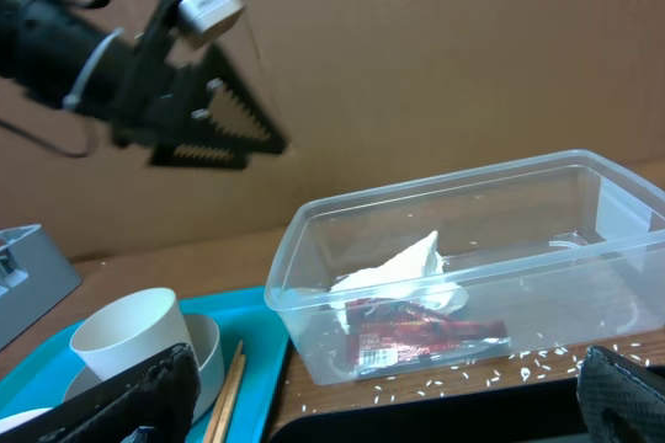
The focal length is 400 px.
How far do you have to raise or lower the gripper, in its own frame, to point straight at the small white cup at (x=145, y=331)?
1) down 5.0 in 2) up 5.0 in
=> 1
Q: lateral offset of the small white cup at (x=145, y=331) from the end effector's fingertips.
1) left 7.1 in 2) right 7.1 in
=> 1
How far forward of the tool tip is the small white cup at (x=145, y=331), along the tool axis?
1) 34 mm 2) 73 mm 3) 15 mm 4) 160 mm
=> 4
